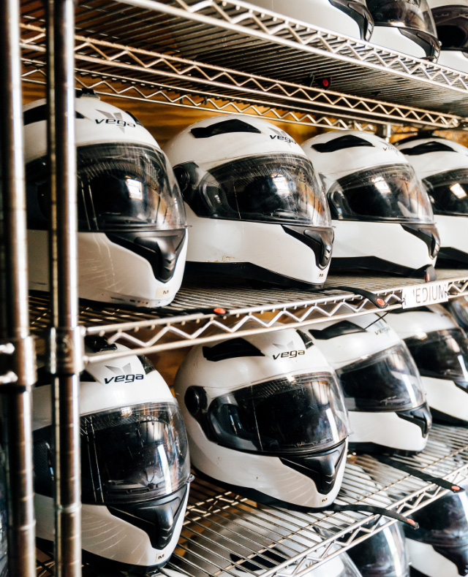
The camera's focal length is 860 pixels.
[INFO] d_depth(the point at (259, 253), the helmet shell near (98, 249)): 18.5 cm
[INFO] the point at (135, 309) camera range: 106.3 cm
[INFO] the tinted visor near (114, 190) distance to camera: 103.1 cm
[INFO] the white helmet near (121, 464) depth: 105.0 cm
